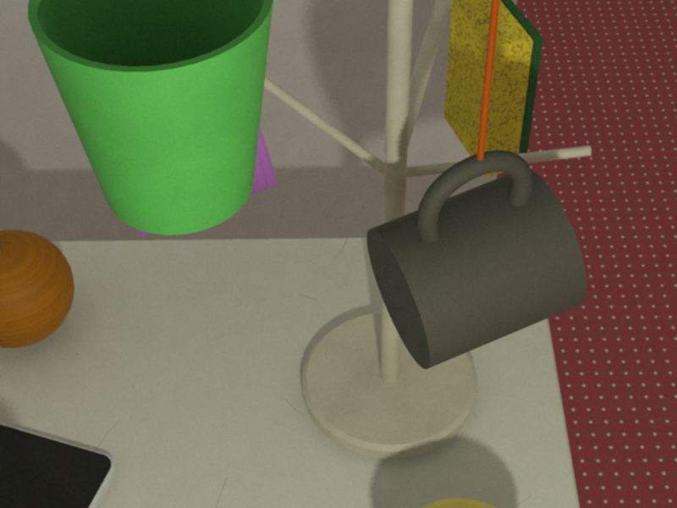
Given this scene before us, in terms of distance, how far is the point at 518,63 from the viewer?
0.729 meters

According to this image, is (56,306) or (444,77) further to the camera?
(444,77)

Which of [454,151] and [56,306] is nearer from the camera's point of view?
[56,306]

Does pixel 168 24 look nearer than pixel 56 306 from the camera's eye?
Yes

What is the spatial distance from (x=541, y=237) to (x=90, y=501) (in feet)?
1.116

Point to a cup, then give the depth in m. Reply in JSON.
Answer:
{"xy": [162, 116], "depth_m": 0.391}

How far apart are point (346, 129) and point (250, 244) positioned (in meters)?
0.288

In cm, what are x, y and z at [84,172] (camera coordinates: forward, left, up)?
(116.8, 25.6, 8.2)

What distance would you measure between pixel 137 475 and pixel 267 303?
16.3cm

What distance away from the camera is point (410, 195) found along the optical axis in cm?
119.1

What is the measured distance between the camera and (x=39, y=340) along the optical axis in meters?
0.790

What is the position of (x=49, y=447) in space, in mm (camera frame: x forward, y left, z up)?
(740, 184, -123)

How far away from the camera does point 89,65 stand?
0.376 m

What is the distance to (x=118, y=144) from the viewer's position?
405 millimetres

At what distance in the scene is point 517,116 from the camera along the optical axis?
762 mm

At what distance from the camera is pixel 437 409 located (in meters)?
0.749

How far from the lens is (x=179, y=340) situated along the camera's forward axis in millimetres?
810

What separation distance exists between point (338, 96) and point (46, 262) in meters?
0.410
